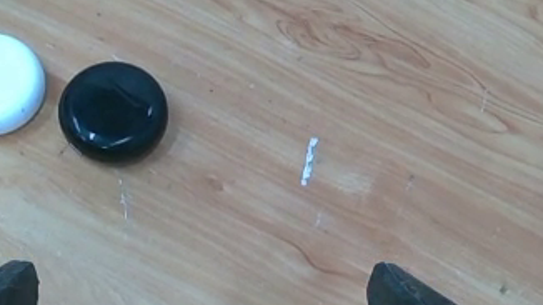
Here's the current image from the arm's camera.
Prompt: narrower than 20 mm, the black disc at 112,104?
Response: No.

